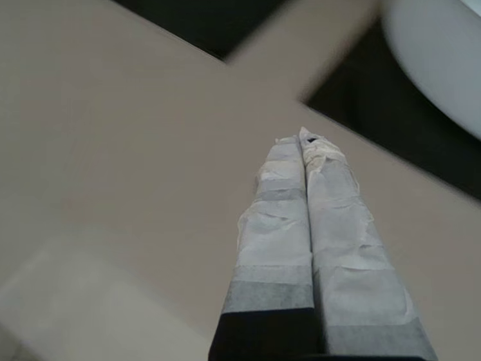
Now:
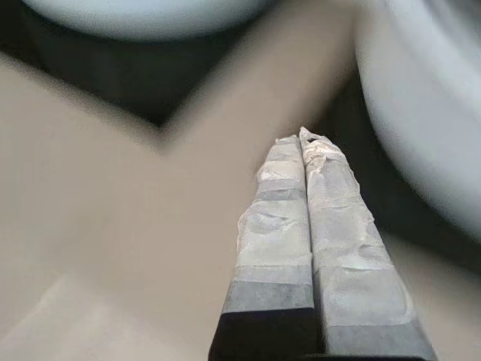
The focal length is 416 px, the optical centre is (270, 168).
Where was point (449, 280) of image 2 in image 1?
[457, 196]
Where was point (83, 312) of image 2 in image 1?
[164, 189]
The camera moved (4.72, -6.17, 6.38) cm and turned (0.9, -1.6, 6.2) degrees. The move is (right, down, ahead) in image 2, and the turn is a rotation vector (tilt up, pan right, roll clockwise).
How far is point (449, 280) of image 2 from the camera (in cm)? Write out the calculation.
Same point in image 1: (457, 196)
Lens distortion: small
Corrected for the turn = (457, 196) rotated by (-0.9, 1.6, -6.2) degrees = (474, 182)
Shift in y = 182 - 280 = -98 px
Pixels from centre = 182 - 168 = 14 px
Depth = (focal length × move down - pixels from centre × move ahead) / shift = (416 × (-6.17) - 14 × 6.38) / (-98) = (-2566.72 - 89.32) / (-98) = -2656.04 / (-98) = 27.1 cm
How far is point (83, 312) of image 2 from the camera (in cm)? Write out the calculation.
Same point in image 1: (164, 189)
Lens distortion: small
Corrected for the turn = (164, 189) rotated by (-0.9, 1.6, -6.2) degrees = (179, 206)
Shift in y = 206 - 312 = -106 px
Pixels from centre = 206 - 168 = 38 px
Depth = (focal length × move down - pixels from centre × move ahead) / shift = (416 × (-6.17) - 38 × 6.38) / (-106) = (-2566.72 - 242.44) / (-106) = -2809.16 / (-106) = 26.5 cm
